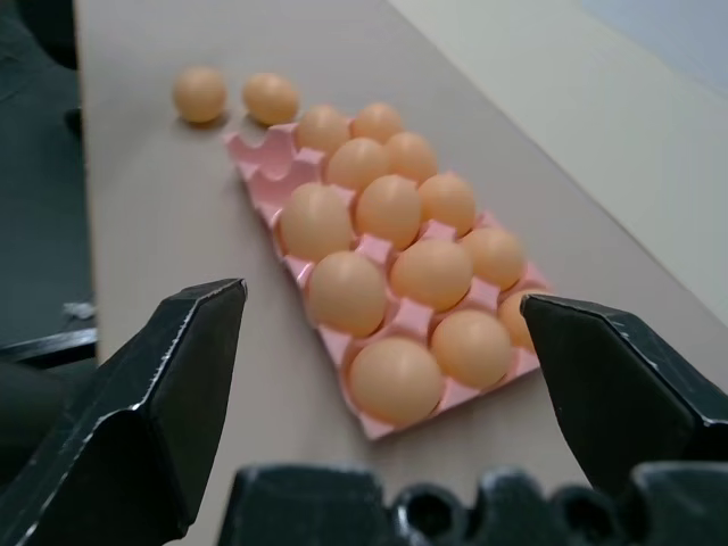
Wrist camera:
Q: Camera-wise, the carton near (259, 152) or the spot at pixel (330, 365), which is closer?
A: the spot at pixel (330, 365)
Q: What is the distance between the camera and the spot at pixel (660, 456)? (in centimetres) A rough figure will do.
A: approx. 6 cm
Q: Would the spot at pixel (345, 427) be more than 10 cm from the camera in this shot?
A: yes
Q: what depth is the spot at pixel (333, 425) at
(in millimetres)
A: approx. 214 mm
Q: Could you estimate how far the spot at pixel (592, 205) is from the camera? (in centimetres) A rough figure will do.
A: approx. 37 cm
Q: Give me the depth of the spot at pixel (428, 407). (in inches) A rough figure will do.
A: approx. 8 in
